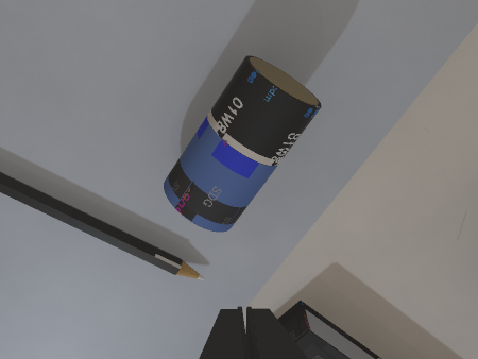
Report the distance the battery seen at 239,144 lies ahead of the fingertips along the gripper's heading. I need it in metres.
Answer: 0.077 metres
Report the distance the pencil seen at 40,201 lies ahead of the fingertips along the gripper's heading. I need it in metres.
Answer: 0.104 metres
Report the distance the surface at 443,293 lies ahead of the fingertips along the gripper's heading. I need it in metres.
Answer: 0.110 metres
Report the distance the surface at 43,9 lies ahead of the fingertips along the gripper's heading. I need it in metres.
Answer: 0.110 metres
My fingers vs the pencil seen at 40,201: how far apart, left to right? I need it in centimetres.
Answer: left by 7.5 centimetres
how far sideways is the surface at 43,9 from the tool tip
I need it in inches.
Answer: left by 2.6 inches
